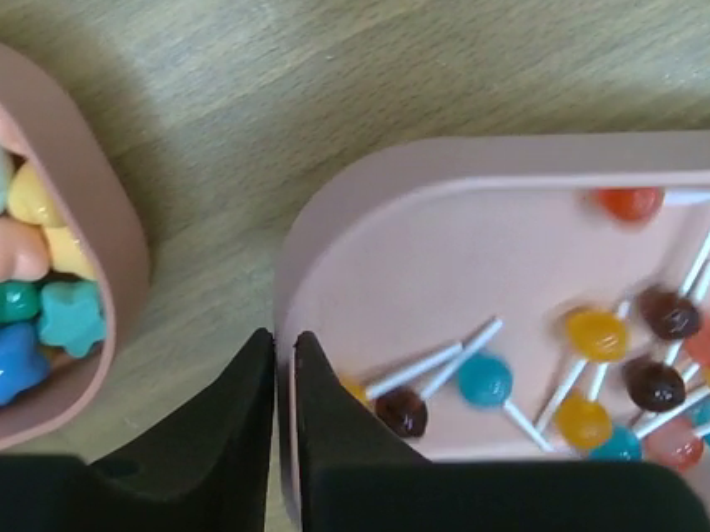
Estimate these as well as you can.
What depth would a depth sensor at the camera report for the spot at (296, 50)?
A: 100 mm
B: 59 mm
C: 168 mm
C: 168 mm
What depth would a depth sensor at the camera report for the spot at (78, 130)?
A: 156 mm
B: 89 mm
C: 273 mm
A: 156 mm
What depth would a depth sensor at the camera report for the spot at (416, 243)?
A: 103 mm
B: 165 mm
B: 165 mm
